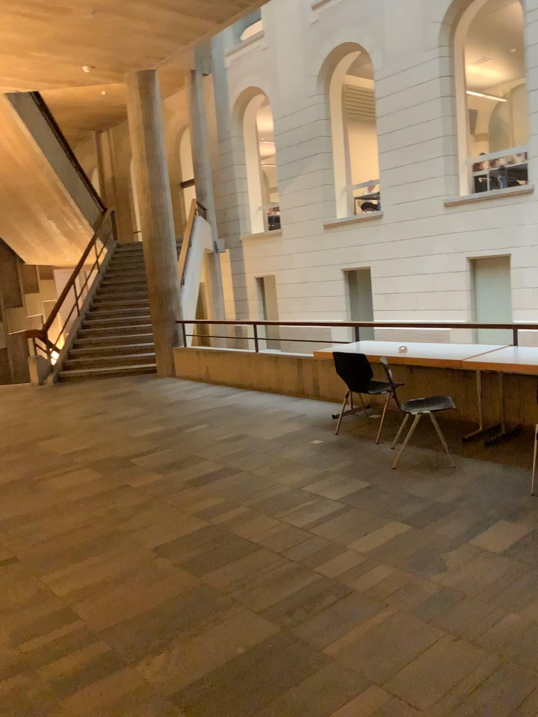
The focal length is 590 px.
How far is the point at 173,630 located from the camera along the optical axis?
106 inches

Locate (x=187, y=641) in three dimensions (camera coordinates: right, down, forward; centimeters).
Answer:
(-36, 125, 260)

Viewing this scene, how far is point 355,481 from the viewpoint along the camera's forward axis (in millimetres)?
4359

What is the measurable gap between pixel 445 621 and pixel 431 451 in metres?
2.39

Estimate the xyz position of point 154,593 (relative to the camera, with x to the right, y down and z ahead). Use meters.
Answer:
(-0.59, 1.20, 3.01)

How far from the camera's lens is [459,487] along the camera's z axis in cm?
409

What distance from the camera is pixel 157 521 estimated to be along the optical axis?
392 cm

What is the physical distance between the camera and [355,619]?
8.70 ft

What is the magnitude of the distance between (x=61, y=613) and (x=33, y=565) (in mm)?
628

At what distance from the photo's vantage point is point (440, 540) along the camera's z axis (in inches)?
131

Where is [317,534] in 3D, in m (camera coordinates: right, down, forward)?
(0.28, 1.06, 3.54)

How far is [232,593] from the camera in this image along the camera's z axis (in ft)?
9.70

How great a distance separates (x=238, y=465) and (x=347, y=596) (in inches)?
88.5

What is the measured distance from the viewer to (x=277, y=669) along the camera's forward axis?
7.77 ft

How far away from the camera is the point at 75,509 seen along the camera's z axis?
421cm
